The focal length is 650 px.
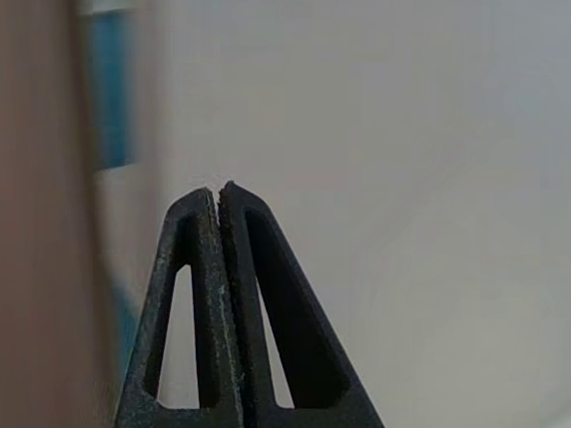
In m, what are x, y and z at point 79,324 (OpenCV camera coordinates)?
(-0.187, 0.101, 0.567)

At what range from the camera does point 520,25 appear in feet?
1.55

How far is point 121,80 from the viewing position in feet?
1.15

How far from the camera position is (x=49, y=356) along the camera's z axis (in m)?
0.59

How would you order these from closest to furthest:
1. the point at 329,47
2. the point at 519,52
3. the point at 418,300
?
the point at 329,47
the point at 519,52
the point at 418,300

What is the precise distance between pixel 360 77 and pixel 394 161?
0.09m

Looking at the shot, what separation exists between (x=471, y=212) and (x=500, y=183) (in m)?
0.03

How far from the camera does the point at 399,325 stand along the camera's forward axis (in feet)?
2.04

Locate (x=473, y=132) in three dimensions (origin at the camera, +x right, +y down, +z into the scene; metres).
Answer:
(0.133, -0.059, 0.513)

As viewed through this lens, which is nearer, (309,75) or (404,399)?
(309,75)

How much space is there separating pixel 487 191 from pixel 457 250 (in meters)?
0.06

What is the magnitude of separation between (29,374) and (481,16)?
19.07 inches

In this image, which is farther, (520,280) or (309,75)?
(520,280)

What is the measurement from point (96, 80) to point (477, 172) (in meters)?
0.32

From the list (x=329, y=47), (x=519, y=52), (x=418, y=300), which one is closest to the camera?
(x=329, y=47)

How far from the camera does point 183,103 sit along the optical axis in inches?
14.02

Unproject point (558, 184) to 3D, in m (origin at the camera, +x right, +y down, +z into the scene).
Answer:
(0.236, -0.026, 0.636)

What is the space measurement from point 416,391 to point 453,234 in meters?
0.23

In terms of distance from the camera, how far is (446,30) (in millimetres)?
435

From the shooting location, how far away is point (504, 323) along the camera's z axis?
0.75 metres

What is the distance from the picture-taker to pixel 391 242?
53.9 cm

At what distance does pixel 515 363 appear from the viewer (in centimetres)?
84.3

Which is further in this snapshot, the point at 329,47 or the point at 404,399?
the point at 404,399
